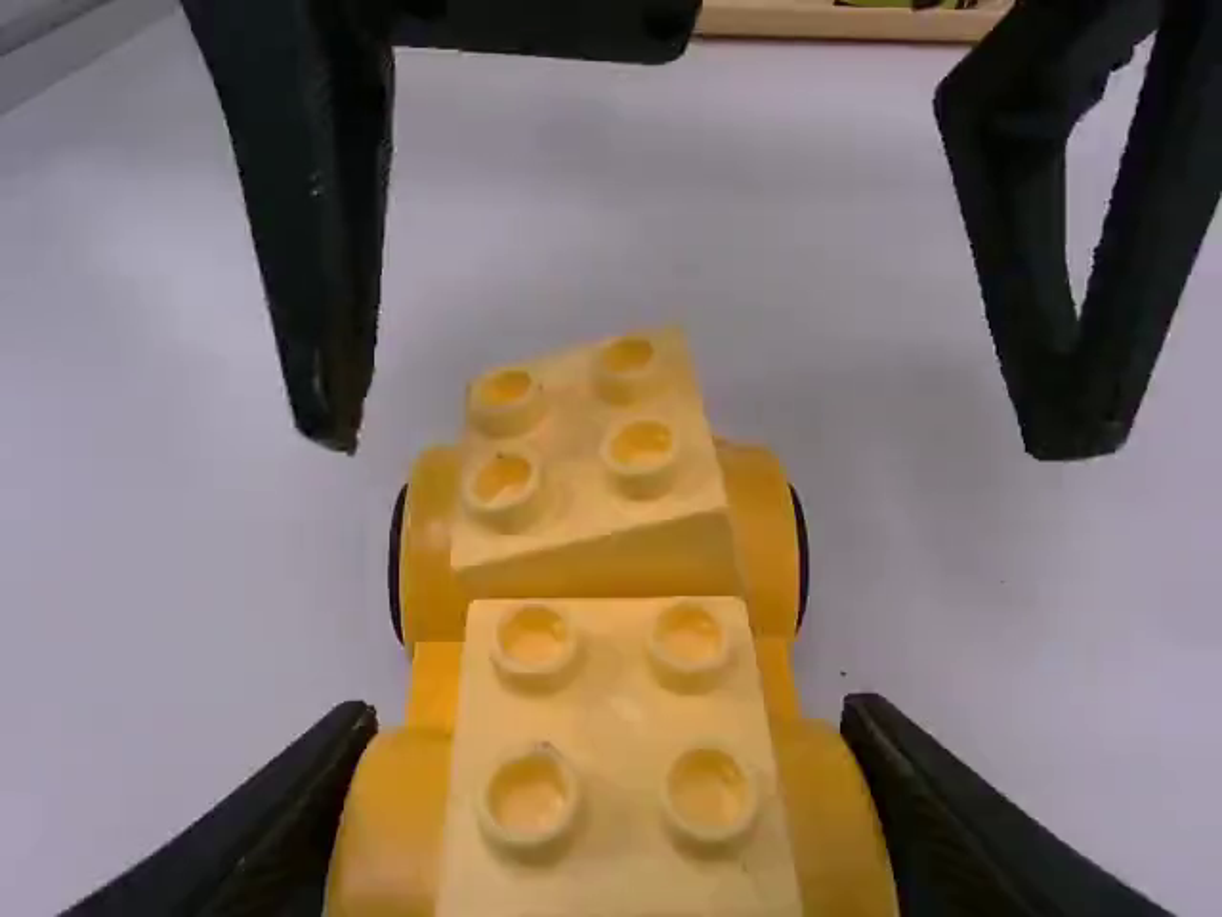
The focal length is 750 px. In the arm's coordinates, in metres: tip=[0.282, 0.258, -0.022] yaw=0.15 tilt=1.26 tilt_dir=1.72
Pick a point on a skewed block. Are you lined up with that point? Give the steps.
Skewed block: pixel (590, 463)
Spot straight below the gripper: (618, 741)
Offset right in the picture ≈ -0.004 m
Offset up in the picture ≈ 0.021 m
Picture right, in the arm's axes = (cos(yaw), sin(yaw)) = (cos(0.15), sin(0.15)) = (0.989, 0.149)
Picture up, in the arm's axes = (-sin(yaw), cos(yaw)) = (-0.149, 0.989)
Move = offset right · picture right + offset up · picture up = -0.004 · (0.989, 0.149) + 0.021 · (-0.149, 0.989) = (-0.007, 0.020) m
New position = tip + move = (0.282, 0.258) + (-0.007, 0.020) = (0.275, 0.278) m
Distance to move = √((-0.007)² + 0.020²) = 0.021 m
Lined up (within 0.02 m)? 0.021 ≥ 0.02, so no
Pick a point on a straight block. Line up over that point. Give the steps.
Straight block: pixel (611, 734)
Spot straight below the gripper: (618, 741)
Offset right in the picture ≈ -0.001 m
Offset up in the picture ≈ -0.010 m
Picture right, in the arm's axes = (cos(yaw), sin(yaw)) = (cos(0.15), sin(0.15)) = (0.989, 0.149)
Picture up, in the arm's axes = (-sin(yaw), cos(yaw)) = (-0.149, 0.989)
Move = offset right · picture right + offset up · picture up = -0.001 · (0.989, 0.149) + (-0.010) · (-0.149, 0.989) = (0.001, -0.010) m
New position = tip + move = (0.282, 0.258) + (0.001, -0.010) = (0.283, 0.248) m
Distance to move = √(0.001² + (-0.010)²) = 0.010 m
Lined up before the move (within 0.02 m)? 0.010 < 0.02, so yes
